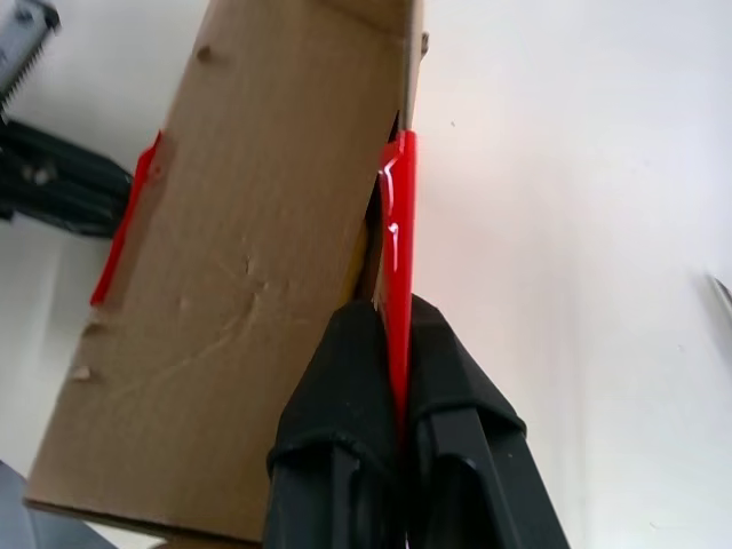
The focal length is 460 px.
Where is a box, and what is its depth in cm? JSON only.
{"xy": [197, 348], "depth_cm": 11.0}
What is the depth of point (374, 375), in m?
0.063
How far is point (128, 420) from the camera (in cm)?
10.5
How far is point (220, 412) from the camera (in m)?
0.107
